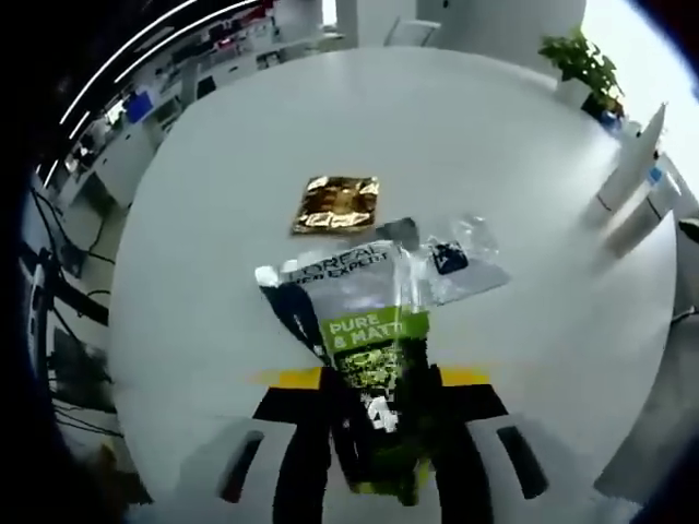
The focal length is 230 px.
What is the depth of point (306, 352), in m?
0.13
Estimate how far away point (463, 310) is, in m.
0.14
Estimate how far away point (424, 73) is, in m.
0.38
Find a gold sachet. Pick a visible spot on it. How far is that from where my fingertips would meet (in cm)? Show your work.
Where the fingertips would meet: at (367, 358), depth: about 12.4 cm
Gold sachet: at (335, 204), depth: about 18.0 cm
Forward = object depth - fingertip depth = 18.0 - 12.4 = 5.6 cm
Right of the fingertips: about -2.7 cm
Down from the fingertips: about -10.2 cm
Distance = sqrt(forward^2 + right^2 + down^2) = sqrt(5.6^2 + (-2.7)^2 + (-10.2)^2) = 11.9 cm
